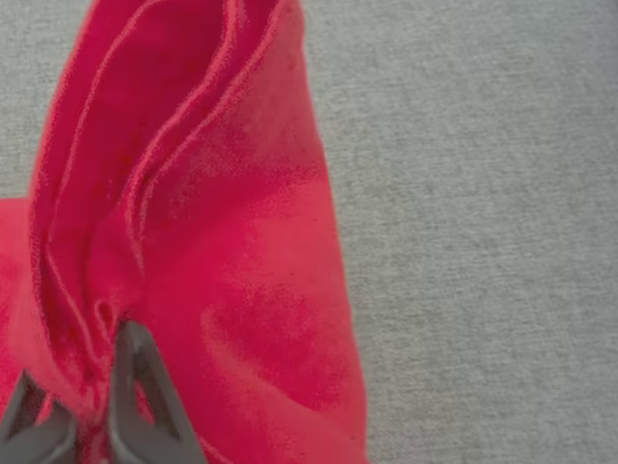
> What's the range from the camera to the spot at x=440, y=51? Reply in plain English.
Along the camera's viewing axis, the spot at x=440, y=51 is 8.8in out.
> Along the viewing direction, how far away is the spot at x=390, y=242? Reply in plain English.
In camera coordinates, the spot at x=390, y=242 has a depth of 7.3in.
> Is the spot at x=545, y=266 more than 3.3in from where the picture was taken?
yes
> distance camera the spot at x=572, y=452
Reply in plain English.
The spot at x=572, y=452 is at a depth of 6.6in.
> For this image, determine the depth of the spot at x=8, y=194. Reply in plain English.
Measured from the camera, the spot at x=8, y=194 is 6.8in away.
